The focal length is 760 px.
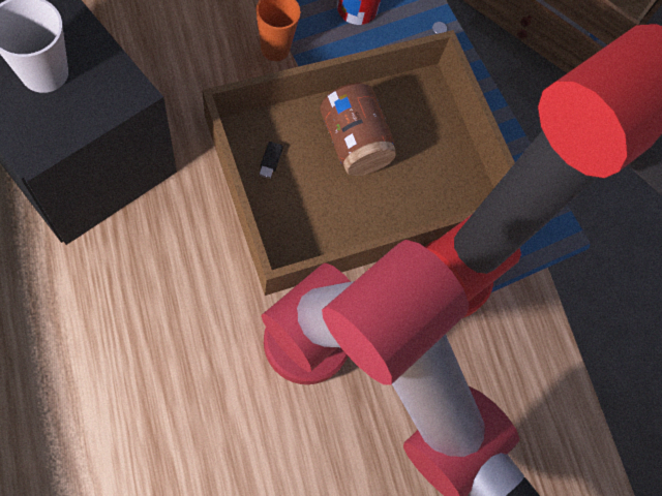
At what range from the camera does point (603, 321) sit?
1973 millimetres

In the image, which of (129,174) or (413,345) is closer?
(413,345)

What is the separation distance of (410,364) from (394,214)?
0.490 metres

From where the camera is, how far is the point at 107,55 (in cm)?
93.0

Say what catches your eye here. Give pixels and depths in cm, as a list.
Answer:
- plug (270,159): 112.4 cm
- cup (276,37): 113.1 cm
- jar (358,128): 107.9 cm

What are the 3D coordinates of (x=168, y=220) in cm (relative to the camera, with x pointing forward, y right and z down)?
(109.0, -23.5, -4.0)

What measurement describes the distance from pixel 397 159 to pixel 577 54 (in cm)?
111.3

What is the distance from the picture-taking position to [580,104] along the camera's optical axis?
58.8 centimetres

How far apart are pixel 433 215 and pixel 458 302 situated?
0.480 m

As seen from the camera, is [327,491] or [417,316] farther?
[327,491]

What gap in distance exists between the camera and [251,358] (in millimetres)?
1037

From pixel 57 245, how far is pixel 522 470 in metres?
0.714

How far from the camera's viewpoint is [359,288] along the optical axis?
0.664 metres

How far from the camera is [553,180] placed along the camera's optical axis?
27.56 inches

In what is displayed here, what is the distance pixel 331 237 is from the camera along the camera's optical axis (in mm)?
1107

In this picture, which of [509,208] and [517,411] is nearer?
[509,208]

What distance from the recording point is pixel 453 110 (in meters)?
1.206

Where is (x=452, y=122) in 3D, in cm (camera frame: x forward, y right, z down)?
(119.8, 19.3, -19.9)
